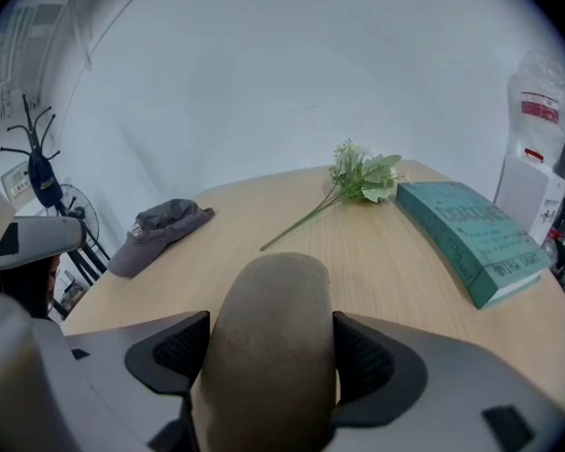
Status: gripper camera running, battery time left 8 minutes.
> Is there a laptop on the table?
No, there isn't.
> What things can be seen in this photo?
A table with a dark cap, an artificial-looking sprig with white flowers and a thick teal book, plus a coat stand, a fan, a clear plastic bottle-like item and a white box around it.
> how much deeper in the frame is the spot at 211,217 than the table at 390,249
0.232 metres
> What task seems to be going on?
Possibly picking up a tabletop object
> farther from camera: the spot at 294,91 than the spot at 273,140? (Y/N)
N
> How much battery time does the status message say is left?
8 minutes
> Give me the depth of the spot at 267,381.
0.050 metres
